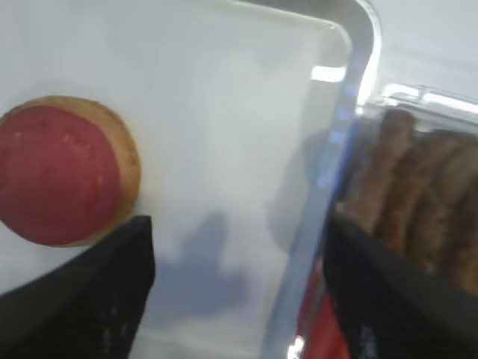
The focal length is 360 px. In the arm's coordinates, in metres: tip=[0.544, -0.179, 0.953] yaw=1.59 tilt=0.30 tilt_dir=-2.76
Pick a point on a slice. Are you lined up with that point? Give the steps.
Slice: pixel (54, 171)
Spot straight below the gripper: (258, 188)
Offset right in the picture ≈ -0.122 m
Offset up in the picture ≈ 0.012 m
Picture right, in the arm's axes = (cos(yaw), sin(yaw)) = (cos(1.59), sin(1.59)) = (-0.019, 1.000)
Picture up, in the arm's axes = (-sin(yaw), cos(yaw)) = (-1.000, -0.019)
Move = offset right × picture right + offset up × picture up = -0.122 × (-0.019, 1.000) + 0.012 × (-1.000, -0.019) = (-0.010, -0.122) m
Goal = tip + move = (0.544, -0.179) + (-0.010, -0.122) = (0.534, -0.301) m
Distance to move = √((-0.010)² + (-0.122)²) = 0.122 m
Lined up (within 0.02 m)? 0.122 ≥ 0.02, so no
